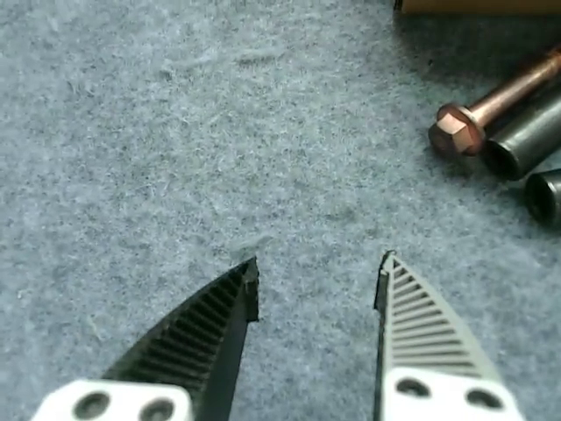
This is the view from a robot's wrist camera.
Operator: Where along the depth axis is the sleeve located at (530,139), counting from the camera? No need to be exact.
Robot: About 13 cm from the camera.
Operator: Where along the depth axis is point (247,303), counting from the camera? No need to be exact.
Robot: About 12 cm from the camera.
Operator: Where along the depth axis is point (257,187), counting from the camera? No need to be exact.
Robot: About 16 cm from the camera.
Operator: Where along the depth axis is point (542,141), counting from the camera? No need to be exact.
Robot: About 13 cm from the camera.
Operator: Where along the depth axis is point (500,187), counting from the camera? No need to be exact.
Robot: About 14 cm from the camera.
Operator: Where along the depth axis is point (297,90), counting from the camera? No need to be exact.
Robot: About 16 cm from the camera.
